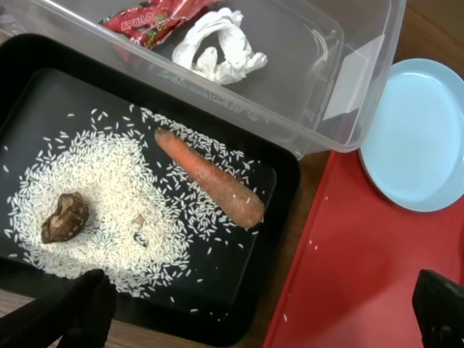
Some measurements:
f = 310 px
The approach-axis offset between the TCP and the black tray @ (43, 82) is 21.6 cm.
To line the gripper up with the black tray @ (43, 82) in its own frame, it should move 19.8 cm to the left and 2.4 cm up.
